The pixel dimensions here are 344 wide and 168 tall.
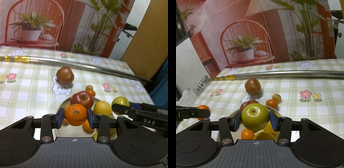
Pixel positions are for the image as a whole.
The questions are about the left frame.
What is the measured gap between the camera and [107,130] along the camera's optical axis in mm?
72

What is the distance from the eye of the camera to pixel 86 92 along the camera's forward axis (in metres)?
0.29

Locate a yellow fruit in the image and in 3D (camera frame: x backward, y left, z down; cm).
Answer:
(102,108), at (-28.5, -5.6, 7.2)

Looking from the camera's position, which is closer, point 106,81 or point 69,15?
point 106,81

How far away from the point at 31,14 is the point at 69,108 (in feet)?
2.12

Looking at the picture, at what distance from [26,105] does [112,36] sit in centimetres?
81.6

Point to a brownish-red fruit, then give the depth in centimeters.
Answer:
(65,75), 33.5 centimeters

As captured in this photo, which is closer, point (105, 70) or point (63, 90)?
point (63, 90)

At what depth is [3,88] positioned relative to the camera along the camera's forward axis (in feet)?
0.84

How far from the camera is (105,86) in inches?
17.58

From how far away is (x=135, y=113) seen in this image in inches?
5.95

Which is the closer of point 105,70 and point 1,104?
point 1,104

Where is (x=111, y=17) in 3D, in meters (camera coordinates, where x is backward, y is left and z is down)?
(-0.618, -0.234, -0.525)

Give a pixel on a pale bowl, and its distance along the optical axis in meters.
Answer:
(62,103), 0.279 meters

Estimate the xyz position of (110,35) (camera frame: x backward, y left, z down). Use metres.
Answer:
(-0.742, -0.235, -0.419)

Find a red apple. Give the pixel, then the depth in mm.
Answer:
(82,98), 276 mm

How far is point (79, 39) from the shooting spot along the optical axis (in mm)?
710

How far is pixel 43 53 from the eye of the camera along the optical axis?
46.8cm

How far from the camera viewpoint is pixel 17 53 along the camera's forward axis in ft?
1.32

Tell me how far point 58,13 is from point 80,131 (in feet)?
2.20

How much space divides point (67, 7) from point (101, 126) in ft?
2.25
